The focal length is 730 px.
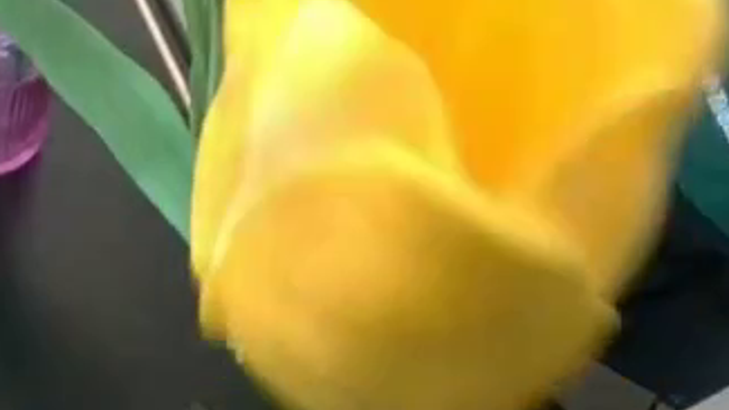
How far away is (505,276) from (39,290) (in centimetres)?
35.2

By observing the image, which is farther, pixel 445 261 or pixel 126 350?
pixel 126 350

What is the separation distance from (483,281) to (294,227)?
0.054ft

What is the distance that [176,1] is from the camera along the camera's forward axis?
0.56 meters

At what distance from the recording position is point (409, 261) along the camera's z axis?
0.06 m

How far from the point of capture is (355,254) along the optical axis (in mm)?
61

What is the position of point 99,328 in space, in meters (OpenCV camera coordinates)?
(-0.135, 0.063, 0.364)

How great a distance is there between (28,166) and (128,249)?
0.08 m

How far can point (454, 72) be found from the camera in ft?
0.22

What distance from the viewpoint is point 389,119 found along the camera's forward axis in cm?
6.0

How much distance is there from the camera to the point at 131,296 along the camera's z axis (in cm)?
38.3

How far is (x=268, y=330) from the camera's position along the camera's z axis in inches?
2.61

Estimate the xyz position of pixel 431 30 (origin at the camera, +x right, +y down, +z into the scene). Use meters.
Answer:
(0.006, -0.016, 0.066)

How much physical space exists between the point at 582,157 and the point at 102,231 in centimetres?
37.7

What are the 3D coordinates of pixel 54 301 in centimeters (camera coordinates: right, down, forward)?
(-15.8, 4.9, 36.3)

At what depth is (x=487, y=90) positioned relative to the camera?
2.60 inches

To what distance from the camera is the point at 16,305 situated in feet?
1.16

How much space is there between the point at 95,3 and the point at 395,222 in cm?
52.5

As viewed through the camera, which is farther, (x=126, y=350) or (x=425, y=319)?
(x=126, y=350)
